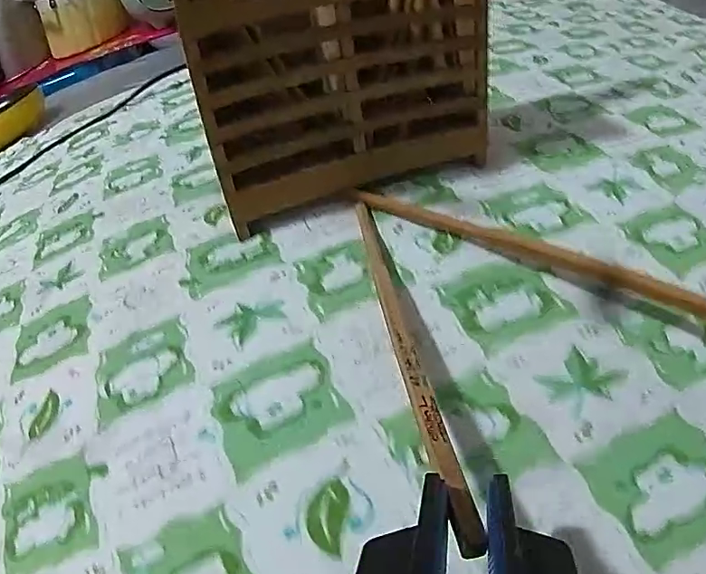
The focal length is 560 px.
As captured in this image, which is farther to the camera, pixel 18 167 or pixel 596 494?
pixel 18 167

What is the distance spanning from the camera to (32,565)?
14.7cm

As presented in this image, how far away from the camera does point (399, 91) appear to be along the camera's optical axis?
0.842 feet

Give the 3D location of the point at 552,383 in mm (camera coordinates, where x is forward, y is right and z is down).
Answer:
(174, 66, 32)

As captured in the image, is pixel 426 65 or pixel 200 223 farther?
pixel 200 223

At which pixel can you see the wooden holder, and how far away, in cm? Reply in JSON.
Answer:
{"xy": [334, 85], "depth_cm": 24.8}

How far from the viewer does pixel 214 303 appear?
9.20 inches

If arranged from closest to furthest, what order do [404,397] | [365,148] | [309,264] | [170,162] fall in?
[404,397] < [309,264] < [365,148] < [170,162]

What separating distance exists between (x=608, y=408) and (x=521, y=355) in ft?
0.119

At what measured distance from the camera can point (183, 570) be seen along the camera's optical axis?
0.142 m

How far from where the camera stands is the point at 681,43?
457 millimetres

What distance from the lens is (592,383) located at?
0.560 ft

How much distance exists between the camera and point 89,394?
8.03 inches

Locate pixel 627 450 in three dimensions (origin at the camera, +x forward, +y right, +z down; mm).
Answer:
(148, 82, 49)

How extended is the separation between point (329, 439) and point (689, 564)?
115mm

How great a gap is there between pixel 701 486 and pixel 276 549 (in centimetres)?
12.7

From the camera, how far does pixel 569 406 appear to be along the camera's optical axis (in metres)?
0.165

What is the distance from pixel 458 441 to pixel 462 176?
166 mm
